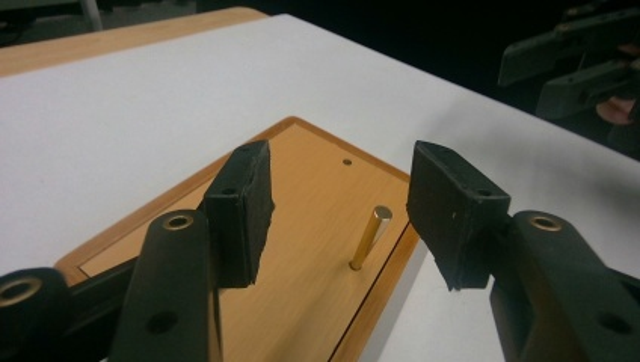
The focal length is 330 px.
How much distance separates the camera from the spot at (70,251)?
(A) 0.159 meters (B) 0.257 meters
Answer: A
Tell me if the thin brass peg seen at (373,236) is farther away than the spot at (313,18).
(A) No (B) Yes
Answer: A
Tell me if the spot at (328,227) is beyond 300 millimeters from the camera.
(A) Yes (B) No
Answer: B
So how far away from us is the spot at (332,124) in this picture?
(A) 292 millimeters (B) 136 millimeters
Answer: A
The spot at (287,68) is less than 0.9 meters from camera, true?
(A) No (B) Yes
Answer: B
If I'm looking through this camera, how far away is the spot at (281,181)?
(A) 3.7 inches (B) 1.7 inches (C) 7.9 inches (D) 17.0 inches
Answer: C
